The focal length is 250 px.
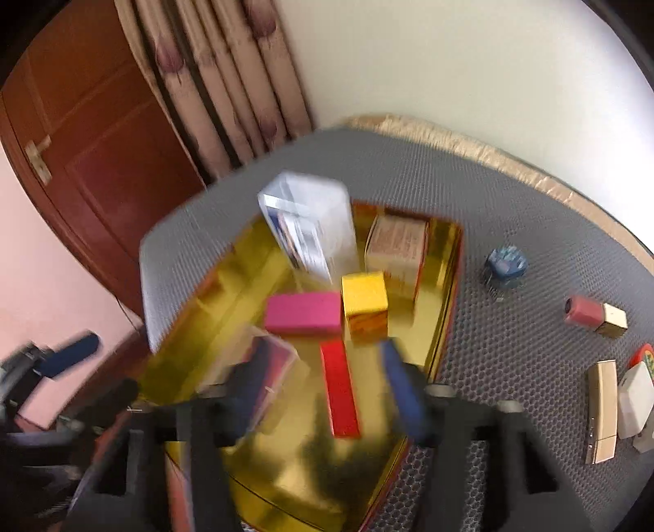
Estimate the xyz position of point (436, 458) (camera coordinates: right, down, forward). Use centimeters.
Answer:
(2.8, 4.5, 4.8)

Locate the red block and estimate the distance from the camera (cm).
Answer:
(339, 388), 14.9 cm

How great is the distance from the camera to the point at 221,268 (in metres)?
0.205

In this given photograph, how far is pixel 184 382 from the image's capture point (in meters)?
0.185

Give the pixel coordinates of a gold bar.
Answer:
(601, 413)

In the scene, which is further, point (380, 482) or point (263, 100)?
point (263, 100)

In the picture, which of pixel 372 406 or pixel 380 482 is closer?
pixel 380 482

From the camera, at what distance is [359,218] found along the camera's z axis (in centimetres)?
21.5

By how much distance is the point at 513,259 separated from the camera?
0.176 m

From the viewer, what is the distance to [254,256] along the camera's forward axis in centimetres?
23.9

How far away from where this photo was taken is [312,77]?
0.566 meters

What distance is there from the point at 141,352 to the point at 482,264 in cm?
135.4

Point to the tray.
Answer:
(446, 311)

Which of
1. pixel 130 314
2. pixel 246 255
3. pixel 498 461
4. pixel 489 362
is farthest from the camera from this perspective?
pixel 130 314

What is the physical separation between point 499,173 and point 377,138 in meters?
0.234

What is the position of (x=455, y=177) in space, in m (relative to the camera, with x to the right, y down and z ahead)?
(0.181, -0.143, 0.299)

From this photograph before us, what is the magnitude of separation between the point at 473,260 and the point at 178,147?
826 millimetres

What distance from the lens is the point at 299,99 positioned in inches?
25.53

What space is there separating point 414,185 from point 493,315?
7.90 inches

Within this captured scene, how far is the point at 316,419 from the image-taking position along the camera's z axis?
162 mm
